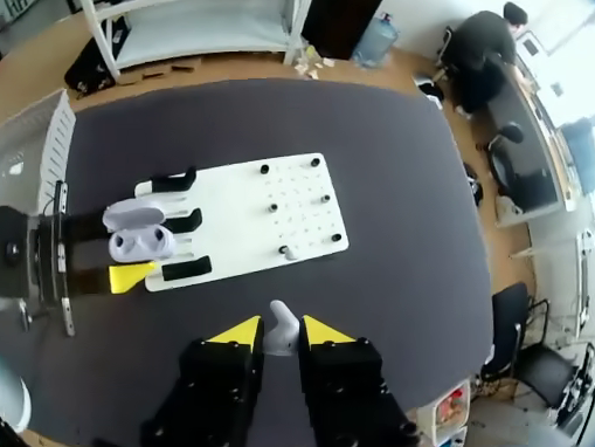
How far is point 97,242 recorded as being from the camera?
0.920 ft

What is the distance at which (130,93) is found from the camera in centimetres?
108.5

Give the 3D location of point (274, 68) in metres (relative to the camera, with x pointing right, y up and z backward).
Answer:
(-0.138, 0.971, -1.324)

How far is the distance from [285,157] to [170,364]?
353 millimetres

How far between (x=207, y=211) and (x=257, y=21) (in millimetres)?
1627

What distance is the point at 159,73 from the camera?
1129mm

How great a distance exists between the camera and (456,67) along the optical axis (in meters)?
1.311

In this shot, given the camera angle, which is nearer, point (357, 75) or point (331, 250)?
point (331, 250)

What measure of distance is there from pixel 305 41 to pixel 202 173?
148.9cm

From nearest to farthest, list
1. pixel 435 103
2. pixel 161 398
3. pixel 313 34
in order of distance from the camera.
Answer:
pixel 161 398 < pixel 435 103 < pixel 313 34

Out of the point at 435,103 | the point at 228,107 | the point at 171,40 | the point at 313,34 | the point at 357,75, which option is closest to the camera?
the point at 228,107

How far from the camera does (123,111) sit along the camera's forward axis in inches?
13.07

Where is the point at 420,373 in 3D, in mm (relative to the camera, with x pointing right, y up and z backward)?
(228, -272, -351)

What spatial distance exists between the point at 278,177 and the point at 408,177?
248 millimetres

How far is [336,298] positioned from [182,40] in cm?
162.7

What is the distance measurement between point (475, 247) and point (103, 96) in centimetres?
191.4

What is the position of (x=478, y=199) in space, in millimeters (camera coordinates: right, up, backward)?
(1269, 178, -1388)

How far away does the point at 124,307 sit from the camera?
10.70 inches

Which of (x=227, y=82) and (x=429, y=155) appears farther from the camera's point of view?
(x=429, y=155)

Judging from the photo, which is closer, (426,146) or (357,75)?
(426,146)

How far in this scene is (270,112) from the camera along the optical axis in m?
0.392

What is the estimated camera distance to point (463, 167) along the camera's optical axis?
49.0cm

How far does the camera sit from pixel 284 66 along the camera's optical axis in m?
1.347
